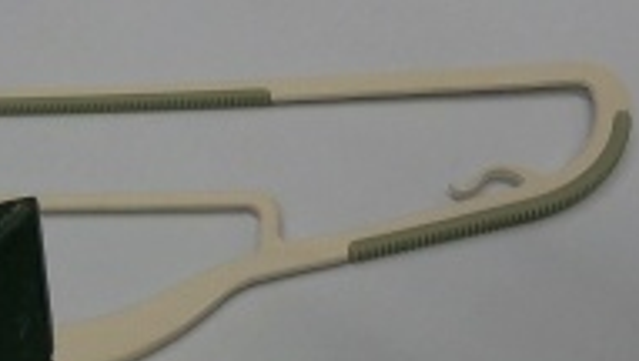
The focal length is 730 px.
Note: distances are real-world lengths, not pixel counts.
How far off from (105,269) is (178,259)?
2.4cm

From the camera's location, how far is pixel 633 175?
0.254m

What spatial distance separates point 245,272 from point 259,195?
32 millimetres

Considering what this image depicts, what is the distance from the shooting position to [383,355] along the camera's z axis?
210 mm

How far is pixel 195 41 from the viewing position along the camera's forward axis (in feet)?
1.010

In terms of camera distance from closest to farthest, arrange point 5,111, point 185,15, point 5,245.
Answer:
point 5,245, point 5,111, point 185,15

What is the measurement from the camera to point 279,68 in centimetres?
29.5

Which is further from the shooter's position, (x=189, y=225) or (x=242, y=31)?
(x=242, y=31)

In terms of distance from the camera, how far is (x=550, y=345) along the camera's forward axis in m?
0.212

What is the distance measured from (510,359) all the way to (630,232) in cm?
6.5

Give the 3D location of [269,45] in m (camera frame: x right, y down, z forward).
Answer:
(-0.021, -0.057, 0.306)

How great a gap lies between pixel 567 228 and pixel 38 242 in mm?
190

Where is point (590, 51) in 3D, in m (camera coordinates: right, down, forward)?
(0.110, -0.052, 0.299)

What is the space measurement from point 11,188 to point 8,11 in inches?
4.36

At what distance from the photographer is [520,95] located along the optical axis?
283mm

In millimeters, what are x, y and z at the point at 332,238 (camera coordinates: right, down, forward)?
(4, 19, 235)

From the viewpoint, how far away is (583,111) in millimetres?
277

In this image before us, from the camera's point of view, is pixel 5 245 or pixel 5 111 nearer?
pixel 5 245

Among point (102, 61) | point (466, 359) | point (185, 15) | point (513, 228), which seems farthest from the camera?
point (185, 15)

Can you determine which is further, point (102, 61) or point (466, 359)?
point (102, 61)

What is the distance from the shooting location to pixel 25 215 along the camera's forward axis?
87 millimetres

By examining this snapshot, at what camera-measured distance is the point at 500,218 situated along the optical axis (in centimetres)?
23.9

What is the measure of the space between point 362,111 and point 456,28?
0.065 meters
